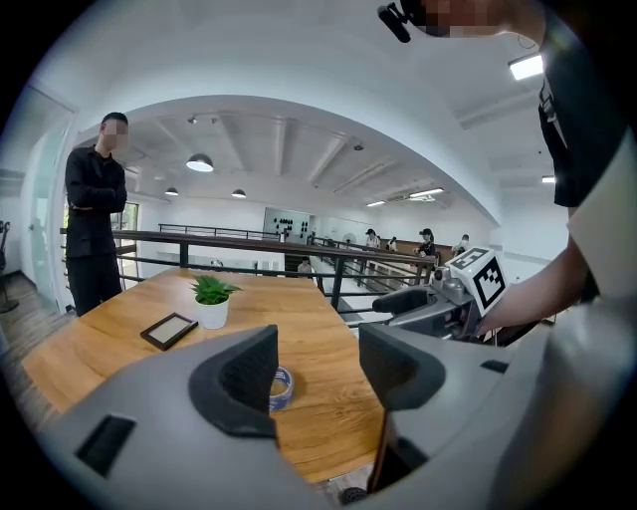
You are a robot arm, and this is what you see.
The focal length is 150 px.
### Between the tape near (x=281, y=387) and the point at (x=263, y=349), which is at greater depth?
tape near (x=281, y=387)

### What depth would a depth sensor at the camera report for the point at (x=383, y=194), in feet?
17.0

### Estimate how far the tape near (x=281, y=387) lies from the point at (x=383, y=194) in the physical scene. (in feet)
19.8

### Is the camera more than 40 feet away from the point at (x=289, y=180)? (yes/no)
no

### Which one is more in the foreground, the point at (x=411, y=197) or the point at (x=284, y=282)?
point at (x=284, y=282)

